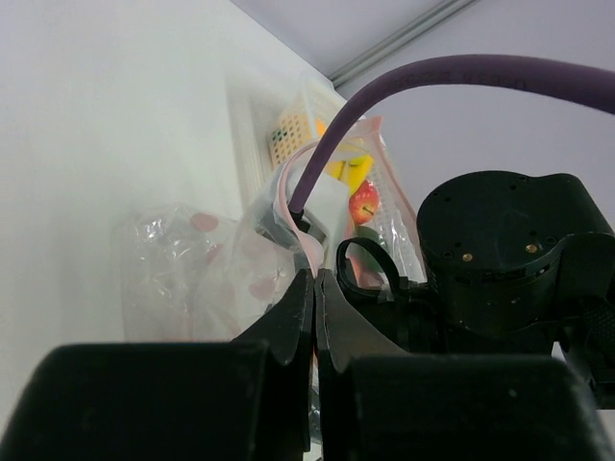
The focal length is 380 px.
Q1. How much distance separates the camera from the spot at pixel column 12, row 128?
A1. ~28.4 cm

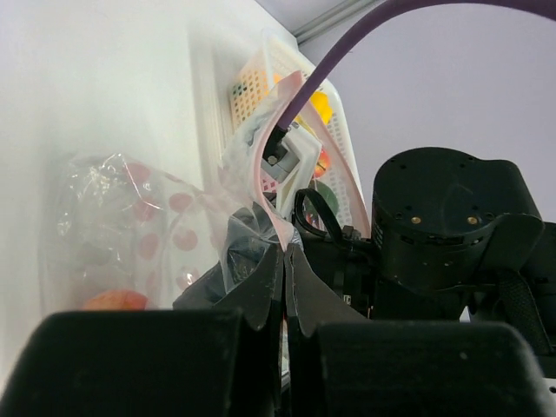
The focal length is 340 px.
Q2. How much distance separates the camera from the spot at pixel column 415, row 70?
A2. ~73.4 cm

